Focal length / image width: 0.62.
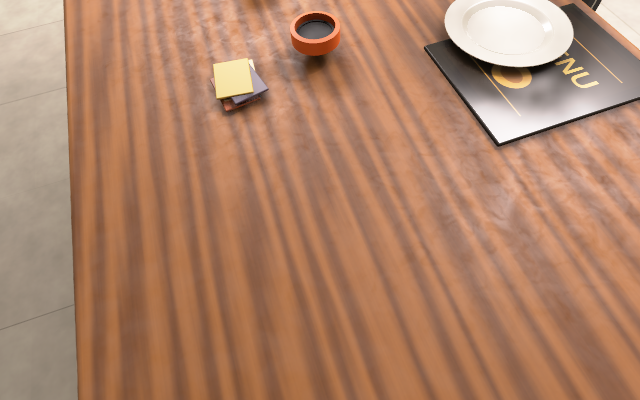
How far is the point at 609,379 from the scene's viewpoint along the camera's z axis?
56.2 centimetres

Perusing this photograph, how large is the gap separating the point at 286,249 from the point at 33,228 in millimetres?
1477

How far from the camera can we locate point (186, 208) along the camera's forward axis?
0.738 m

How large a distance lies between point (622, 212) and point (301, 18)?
2.418 ft

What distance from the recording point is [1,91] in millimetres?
2075

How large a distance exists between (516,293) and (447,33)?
0.628m

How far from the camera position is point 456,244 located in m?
0.676

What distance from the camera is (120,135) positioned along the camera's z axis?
0.836 meters

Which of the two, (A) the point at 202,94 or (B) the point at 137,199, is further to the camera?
(A) the point at 202,94

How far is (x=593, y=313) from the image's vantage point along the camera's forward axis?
0.609 meters

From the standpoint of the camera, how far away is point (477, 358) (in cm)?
58.5

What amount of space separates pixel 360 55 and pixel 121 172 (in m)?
0.574

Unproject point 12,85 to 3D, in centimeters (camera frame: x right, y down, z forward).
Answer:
(-160.5, -59.8, 209.5)

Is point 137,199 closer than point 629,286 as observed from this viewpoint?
No

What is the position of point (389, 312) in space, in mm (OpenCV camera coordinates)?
(108, 175, 624)

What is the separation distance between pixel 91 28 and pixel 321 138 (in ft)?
2.298

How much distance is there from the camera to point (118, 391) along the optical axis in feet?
1.921

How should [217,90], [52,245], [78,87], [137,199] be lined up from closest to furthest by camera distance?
[137,199], [217,90], [78,87], [52,245]

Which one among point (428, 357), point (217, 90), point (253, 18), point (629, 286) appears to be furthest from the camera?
point (253, 18)

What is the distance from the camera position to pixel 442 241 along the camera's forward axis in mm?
680

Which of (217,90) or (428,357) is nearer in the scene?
(428,357)

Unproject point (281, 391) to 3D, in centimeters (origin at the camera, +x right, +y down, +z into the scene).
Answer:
(-5.5, 27.4, 57.5)

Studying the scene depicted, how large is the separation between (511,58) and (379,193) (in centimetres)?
43.7
